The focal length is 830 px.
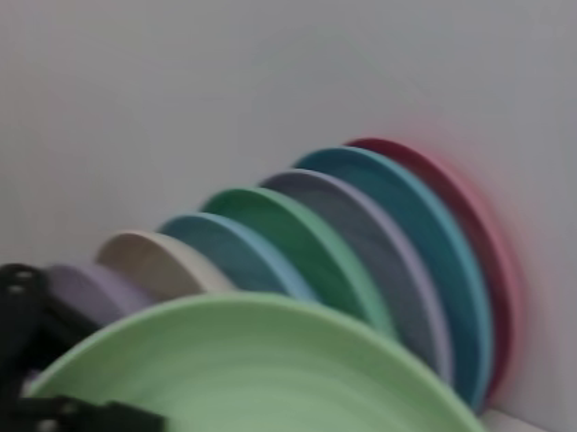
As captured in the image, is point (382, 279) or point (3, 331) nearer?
point (3, 331)

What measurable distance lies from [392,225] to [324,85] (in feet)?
0.435

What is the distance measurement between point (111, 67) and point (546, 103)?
412 millimetres

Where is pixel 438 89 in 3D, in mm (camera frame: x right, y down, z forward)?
(86, -73, 470)

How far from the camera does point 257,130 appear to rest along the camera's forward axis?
0.606m

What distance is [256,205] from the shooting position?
18.18 inches

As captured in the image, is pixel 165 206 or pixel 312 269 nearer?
pixel 312 269

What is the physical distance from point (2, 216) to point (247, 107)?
0.519m

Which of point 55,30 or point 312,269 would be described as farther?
point 55,30

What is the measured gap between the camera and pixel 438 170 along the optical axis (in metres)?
0.475

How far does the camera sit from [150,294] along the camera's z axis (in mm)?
414

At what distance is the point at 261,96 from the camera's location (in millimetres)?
589

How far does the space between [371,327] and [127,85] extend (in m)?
0.390

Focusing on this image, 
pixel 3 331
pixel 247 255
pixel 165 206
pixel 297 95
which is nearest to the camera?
pixel 3 331

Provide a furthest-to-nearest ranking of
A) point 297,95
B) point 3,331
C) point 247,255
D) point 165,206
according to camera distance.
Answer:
1. point 165,206
2. point 297,95
3. point 247,255
4. point 3,331

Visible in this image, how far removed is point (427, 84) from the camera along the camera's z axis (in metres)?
0.474

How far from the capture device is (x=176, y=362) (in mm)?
333

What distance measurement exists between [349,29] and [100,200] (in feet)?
1.312

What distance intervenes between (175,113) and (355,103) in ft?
0.663

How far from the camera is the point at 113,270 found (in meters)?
0.446

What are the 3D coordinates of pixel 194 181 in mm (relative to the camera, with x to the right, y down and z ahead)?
(-77, -28, 692)

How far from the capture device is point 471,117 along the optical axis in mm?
460

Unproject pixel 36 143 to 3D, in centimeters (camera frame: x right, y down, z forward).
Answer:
(-25.6, -7.5, 87.2)
